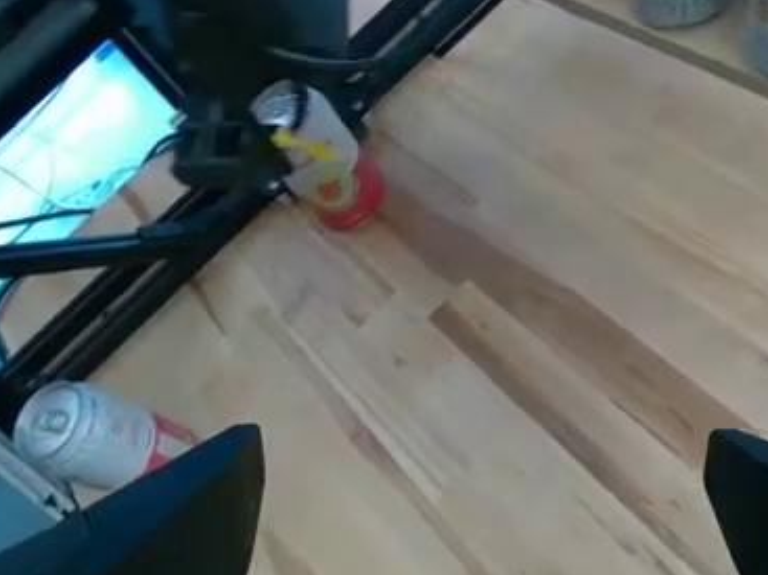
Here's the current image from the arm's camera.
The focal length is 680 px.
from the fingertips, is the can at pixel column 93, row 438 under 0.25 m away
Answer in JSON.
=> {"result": false}
